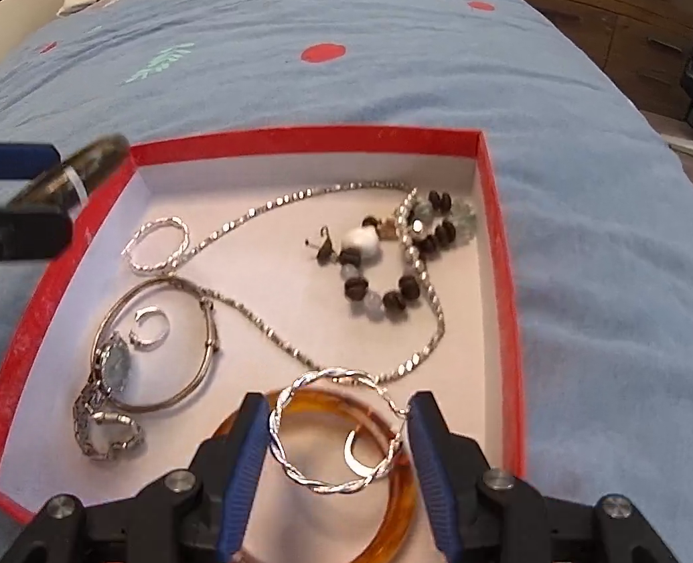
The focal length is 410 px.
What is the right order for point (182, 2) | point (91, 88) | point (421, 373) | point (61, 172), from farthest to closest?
point (182, 2) → point (91, 88) → point (421, 373) → point (61, 172)

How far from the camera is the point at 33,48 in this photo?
0.676 meters

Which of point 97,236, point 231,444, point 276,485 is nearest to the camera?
point 231,444

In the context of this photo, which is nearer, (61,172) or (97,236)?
(61,172)

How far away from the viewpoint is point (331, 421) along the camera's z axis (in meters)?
0.146

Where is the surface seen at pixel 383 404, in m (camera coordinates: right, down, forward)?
(0.014, 0.046, 0.148)

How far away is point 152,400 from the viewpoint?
15.7cm

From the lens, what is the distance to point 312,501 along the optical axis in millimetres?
128

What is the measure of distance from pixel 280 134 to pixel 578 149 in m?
0.196

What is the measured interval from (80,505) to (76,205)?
0.313 feet

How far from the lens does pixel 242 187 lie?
0.229 metres

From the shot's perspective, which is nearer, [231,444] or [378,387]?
[231,444]

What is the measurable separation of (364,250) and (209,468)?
0.406 ft

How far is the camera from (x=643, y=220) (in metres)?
0.200

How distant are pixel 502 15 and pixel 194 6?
49.9cm

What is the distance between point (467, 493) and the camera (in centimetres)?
7.2

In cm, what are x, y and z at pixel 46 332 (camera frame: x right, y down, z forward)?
(-14.5, 2.3, 15.9)

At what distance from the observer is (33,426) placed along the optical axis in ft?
0.467

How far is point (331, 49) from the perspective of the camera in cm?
36.0

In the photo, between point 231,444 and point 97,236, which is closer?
point 231,444

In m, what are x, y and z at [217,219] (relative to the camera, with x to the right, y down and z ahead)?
(-0.071, -0.034, 0.218)

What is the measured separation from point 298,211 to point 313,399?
10.7 centimetres

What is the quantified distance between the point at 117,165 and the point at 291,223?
0.324ft
